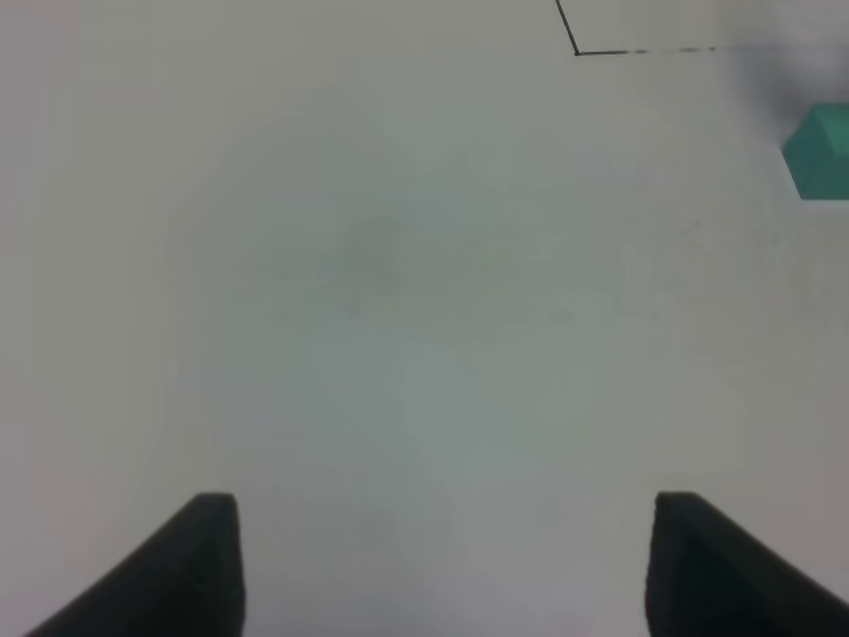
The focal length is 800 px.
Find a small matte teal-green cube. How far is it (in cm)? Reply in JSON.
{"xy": [817, 146], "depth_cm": 44.9}
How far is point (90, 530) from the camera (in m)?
0.341
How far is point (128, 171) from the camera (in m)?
0.445
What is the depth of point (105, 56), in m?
0.489
